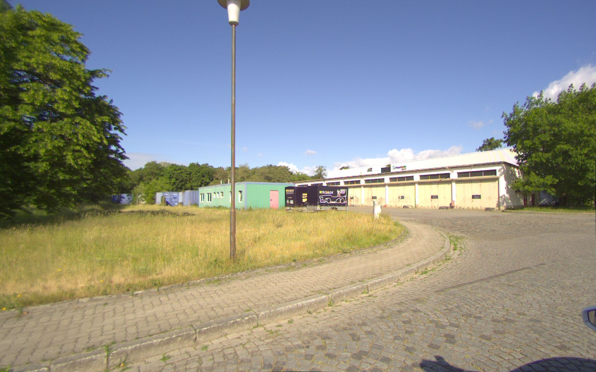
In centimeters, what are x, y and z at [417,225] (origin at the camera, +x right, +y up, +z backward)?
(572, -175, -1485)

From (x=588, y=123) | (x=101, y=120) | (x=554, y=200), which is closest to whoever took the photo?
(x=101, y=120)

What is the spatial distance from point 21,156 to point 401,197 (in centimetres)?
4585

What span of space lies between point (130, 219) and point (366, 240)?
9.49 metres

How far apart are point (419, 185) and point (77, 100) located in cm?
4340

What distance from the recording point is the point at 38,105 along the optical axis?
40.5 ft

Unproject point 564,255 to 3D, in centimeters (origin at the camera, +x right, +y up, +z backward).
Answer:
(675, -166, -781)

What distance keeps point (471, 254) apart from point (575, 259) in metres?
2.17

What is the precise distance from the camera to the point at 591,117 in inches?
1132

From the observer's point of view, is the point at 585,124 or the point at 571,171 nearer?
the point at 585,124

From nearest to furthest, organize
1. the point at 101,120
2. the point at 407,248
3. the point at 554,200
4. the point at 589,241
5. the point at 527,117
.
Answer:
the point at 407,248, the point at 589,241, the point at 101,120, the point at 527,117, the point at 554,200

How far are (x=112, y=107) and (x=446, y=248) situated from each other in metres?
16.8

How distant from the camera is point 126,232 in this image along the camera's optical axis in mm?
9912

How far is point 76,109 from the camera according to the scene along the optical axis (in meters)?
15.1

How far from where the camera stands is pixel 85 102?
15.0m

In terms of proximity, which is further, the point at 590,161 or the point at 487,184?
the point at 487,184

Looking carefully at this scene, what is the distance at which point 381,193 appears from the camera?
174 ft

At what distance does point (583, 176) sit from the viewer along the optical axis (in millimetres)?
29308

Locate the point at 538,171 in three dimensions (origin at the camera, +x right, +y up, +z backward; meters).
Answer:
(26.42, 1.82, -33.96)

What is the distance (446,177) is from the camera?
4261cm

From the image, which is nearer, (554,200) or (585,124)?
(585,124)

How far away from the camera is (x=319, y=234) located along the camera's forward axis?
894 cm

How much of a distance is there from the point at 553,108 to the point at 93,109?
4082cm
